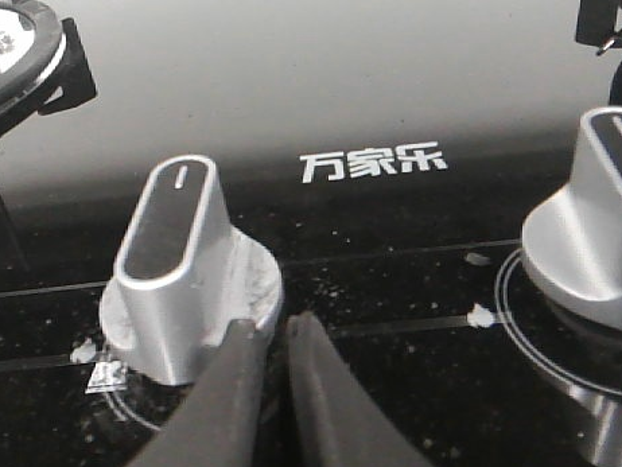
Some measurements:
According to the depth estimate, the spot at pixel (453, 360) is 15.9 centimeters from the camera.
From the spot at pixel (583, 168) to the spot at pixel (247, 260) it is 7.8 centimeters.
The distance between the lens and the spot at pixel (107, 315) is 14.1 centimeters.
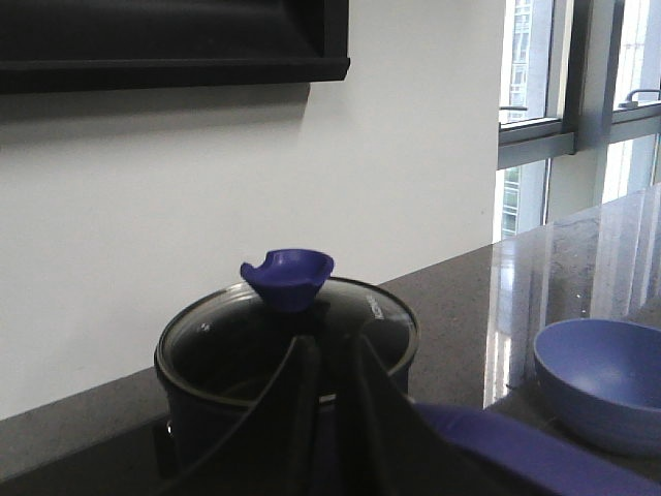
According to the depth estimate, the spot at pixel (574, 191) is 170.2 centimeters from the camera.
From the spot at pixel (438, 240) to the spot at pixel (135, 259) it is 47.3 centimeters.
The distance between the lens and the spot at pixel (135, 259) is 52.9 centimeters.
